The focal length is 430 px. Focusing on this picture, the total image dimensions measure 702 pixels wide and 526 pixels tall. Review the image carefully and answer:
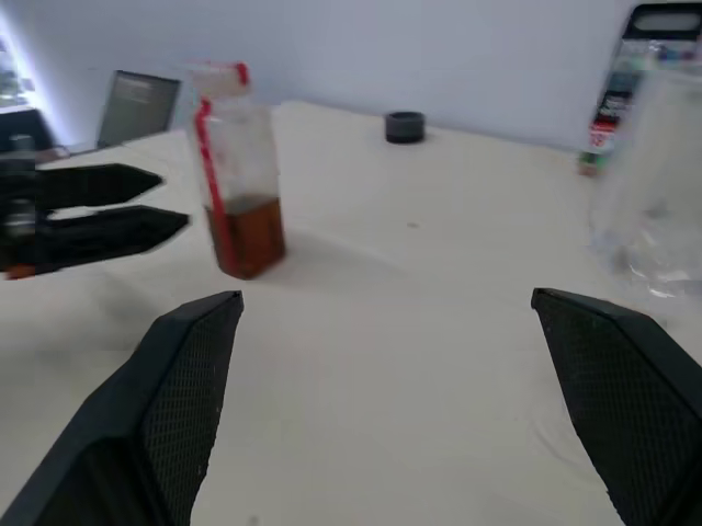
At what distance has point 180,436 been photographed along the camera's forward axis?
66 millimetres

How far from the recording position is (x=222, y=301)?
9.1cm

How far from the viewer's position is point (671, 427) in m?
0.060

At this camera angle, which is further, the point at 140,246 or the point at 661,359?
the point at 140,246

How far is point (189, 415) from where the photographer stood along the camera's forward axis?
0.070 meters

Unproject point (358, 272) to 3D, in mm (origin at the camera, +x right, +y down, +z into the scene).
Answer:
(12, 5, 380)

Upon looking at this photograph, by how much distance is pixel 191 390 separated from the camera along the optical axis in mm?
71

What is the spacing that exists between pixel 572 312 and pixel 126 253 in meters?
0.258

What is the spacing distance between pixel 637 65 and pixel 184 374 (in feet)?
2.044

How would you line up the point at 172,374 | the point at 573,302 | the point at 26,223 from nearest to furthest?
the point at 172,374, the point at 573,302, the point at 26,223

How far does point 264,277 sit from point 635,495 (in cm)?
33.6

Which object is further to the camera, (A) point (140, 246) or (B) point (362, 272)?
(B) point (362, 272)

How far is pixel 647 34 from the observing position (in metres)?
0.495

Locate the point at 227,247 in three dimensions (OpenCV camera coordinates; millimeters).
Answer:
(-96, -16, 355)

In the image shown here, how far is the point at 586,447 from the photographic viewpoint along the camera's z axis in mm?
80

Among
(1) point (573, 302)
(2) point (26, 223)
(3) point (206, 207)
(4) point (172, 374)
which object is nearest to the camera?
(4) point (172, 374)

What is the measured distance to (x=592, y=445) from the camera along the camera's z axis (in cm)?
7.8

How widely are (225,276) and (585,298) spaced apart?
0.335 m

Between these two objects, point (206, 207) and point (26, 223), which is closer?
point (26, 223)

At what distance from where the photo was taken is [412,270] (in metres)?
0.376

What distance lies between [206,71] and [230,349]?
259 mm

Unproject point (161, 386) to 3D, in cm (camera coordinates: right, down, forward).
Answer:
(-2.6, 1.7, 6.2)
